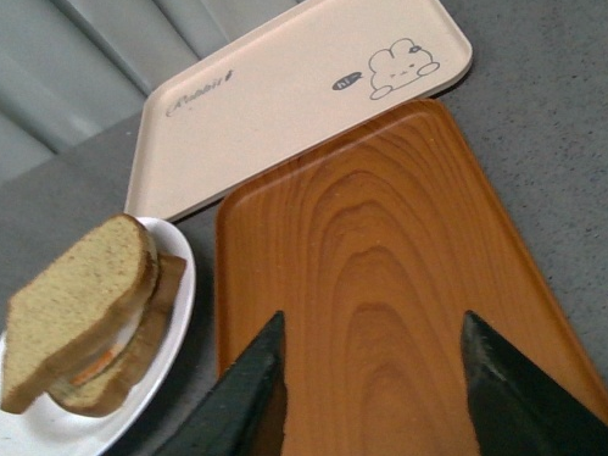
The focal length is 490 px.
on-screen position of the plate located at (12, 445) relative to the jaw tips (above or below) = Below.
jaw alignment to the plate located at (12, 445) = 0.245m left, then 0.267m down.
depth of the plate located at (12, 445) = 0.366m.
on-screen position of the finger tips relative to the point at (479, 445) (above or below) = Above.
